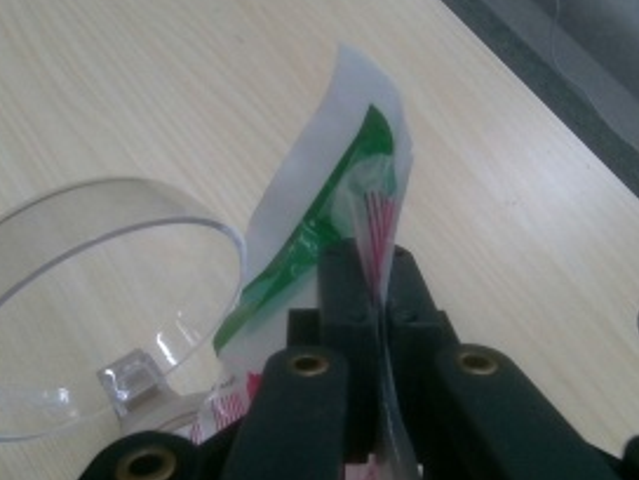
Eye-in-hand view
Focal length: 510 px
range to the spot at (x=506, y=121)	423 mm
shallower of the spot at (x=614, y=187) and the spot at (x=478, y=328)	The spot at (x=478, y=328)
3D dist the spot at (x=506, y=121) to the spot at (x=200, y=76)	246 mm
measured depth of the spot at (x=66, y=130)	311 mm
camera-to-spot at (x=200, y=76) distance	359 mm
